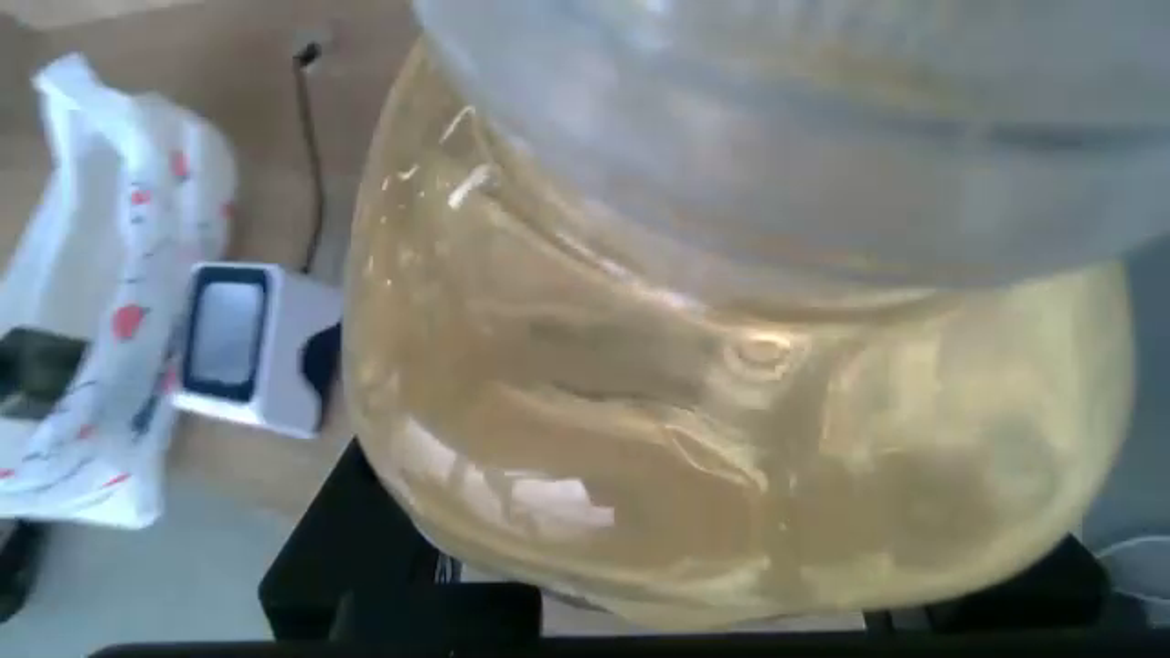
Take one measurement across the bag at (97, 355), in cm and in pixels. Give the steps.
Real size ≈ 33.9 cm
Opposite edges: (70, 518), (141, 96)
Apparent size = √((141 − 70)² + (518 − 96)²) = 428 px
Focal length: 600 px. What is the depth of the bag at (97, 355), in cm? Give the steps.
Distance = focal length × real size / apparent size = 600 × 33.9 / 428 = 47.5 cm
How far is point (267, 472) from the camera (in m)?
0.457
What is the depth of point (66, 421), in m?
0.411
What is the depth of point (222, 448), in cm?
48.9
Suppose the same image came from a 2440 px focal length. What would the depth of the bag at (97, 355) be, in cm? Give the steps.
Distance = focal length × real size / apparent size = 2440 × 33.9 / 428 = 193.3 cm
